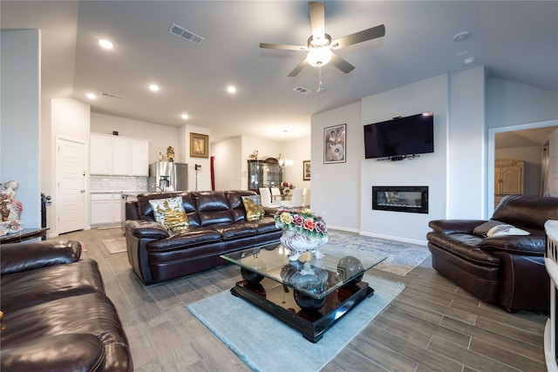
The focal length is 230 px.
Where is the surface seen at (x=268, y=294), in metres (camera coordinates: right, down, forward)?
(-0.09, 0.96, 2.01)

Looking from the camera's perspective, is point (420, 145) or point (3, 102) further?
point (420, 145)

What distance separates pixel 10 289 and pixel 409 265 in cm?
373

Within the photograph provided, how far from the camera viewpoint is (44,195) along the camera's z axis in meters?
4.10

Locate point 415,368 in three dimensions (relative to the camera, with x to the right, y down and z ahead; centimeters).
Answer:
(82, 109, 137)

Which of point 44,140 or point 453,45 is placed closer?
point 453,45

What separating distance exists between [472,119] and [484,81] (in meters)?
0.61

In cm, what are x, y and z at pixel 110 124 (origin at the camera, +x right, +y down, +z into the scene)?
(-465, -170, 632)

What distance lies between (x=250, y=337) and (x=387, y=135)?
4.18 metres

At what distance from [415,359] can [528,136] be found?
6.92m

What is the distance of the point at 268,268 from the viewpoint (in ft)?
6.63

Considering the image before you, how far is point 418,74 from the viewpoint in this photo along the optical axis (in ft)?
12.8

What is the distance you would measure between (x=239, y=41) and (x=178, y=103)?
2.91 meters

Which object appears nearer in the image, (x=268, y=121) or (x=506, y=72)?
(x=506, y=72)

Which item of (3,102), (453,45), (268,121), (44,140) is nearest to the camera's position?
(3,102)

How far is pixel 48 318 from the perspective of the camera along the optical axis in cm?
103

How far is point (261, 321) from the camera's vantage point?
1.81 metres

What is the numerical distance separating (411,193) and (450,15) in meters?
2.77

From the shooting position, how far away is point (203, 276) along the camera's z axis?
274 cm

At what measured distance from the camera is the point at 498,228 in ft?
7.47

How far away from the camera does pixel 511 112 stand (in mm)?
3799

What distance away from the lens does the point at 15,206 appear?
245 cm

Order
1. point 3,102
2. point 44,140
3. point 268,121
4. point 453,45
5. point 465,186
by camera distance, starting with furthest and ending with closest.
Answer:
point 268,121, point 44,140, point 465,186, point 453,45, point 3,102
